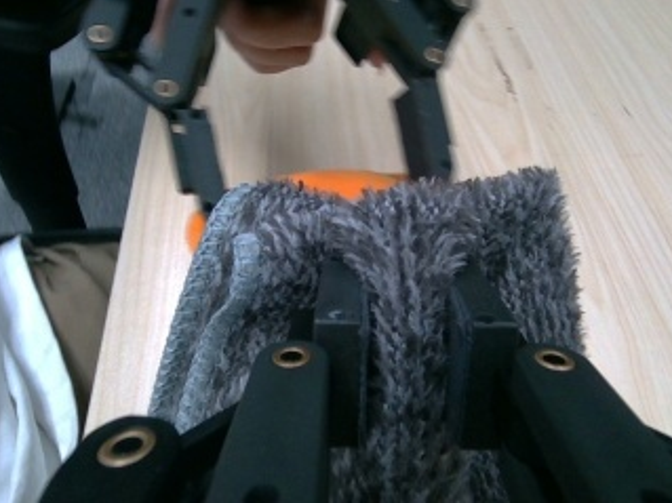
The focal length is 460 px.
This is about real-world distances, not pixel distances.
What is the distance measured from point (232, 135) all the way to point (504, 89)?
0.20 metres

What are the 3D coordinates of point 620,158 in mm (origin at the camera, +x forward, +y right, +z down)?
(303, 193, -63)

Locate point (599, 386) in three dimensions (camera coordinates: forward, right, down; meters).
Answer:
(0.060, 0.035, 0.018)

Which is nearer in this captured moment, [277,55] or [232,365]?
[232,365]

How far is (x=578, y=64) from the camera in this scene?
360 millimetres

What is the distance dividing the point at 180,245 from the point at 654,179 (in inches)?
11.87

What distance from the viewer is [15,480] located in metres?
0.25

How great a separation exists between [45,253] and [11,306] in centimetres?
6.5

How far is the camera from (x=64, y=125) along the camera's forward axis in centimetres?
124.1

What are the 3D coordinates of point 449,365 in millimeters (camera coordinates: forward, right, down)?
(77, 19, 19)

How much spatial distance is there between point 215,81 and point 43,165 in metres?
0.22

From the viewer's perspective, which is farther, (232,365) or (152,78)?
(152,78)

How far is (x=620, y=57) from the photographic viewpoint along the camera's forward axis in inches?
14.41

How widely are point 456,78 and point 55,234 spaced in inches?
15.75

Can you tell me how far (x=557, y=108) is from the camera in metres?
0.33

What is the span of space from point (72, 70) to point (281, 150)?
54.48 inches

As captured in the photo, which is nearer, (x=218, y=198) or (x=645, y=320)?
(x=218, y=198)

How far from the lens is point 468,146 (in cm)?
30.6

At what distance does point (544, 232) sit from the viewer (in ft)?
0.28

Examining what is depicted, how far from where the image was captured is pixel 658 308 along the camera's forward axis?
0.792 feet

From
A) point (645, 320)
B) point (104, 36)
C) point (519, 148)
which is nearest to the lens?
point (104, 36)

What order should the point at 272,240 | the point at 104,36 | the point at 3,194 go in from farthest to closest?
the point at 3,194 → the point at 104,36 → the point at 272,240

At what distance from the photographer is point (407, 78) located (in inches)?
6.06
